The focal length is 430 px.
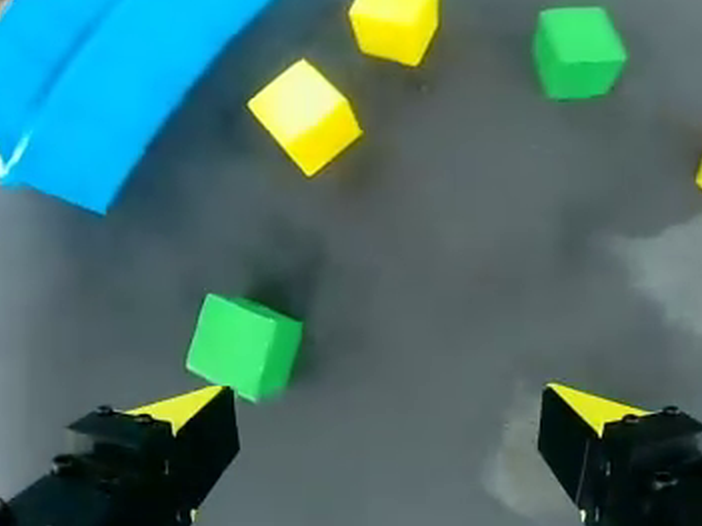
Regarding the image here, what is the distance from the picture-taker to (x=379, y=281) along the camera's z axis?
0.16m

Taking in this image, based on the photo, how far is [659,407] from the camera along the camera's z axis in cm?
12.4

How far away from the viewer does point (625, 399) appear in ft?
0.42

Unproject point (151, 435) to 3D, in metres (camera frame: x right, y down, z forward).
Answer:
(-0.039, 0.032, 0.069)

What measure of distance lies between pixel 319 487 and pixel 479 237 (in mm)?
117

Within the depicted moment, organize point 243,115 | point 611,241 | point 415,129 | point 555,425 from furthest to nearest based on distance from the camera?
1. point 243,115
2. point 415,129
3. point 611,241
4. point 555,425

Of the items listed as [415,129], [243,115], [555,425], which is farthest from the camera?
[243,115]

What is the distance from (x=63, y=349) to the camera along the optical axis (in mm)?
197

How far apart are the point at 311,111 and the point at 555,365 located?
0.13m

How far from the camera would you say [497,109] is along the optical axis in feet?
0.53

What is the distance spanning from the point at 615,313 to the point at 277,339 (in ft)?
0.41

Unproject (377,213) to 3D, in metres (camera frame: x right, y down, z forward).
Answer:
(0.010, -0.020, 0.165)

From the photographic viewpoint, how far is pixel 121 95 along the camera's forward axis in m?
0.17

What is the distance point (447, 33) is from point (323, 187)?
0.09m

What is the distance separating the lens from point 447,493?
140mm

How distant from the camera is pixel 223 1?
17.7cm

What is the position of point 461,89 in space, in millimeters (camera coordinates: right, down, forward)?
(46, -75, 166)

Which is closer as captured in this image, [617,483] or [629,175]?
[617,483]

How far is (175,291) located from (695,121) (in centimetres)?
25.1

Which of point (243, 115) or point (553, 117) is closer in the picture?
point (553, 117)

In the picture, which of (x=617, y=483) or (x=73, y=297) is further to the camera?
(x=73, y=297)

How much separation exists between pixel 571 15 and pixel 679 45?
0.251 ft

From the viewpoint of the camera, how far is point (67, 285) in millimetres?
201
